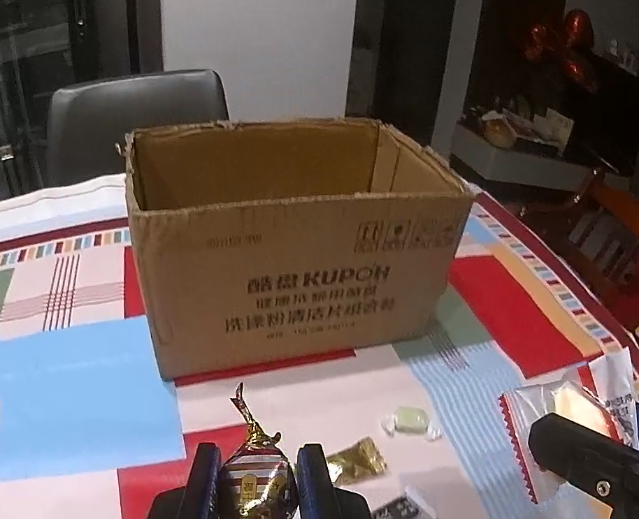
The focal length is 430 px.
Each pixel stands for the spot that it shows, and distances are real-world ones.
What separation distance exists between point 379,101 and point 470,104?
1187 millimetres

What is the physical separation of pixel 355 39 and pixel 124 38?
279.3cm

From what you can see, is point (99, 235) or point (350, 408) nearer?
point (350, 408)

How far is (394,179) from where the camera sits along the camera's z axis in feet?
1.310

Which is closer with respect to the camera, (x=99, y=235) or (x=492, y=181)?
(x=99, y=235)

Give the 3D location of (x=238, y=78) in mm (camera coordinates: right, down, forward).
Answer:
(-231, -580, 1260)

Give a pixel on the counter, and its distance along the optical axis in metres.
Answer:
(41, 391), 0.278 metres

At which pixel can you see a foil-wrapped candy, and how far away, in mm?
(255, 490), 96 mm

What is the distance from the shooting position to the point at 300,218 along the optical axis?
0.256 meters

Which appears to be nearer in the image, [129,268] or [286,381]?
[286,381]

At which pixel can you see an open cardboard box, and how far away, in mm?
(298,286), 289 mm

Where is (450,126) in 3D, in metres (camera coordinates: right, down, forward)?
(0.850, -0.877, 2.606)

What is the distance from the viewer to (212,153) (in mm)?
360

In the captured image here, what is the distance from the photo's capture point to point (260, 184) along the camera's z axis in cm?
39.5

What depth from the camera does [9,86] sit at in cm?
107.2

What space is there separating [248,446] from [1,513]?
233mm

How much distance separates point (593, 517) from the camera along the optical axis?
0.804 feet

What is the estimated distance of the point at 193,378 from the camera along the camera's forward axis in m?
0.312

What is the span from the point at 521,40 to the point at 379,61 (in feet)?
4.587

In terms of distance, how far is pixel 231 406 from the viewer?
29.6 centimetres
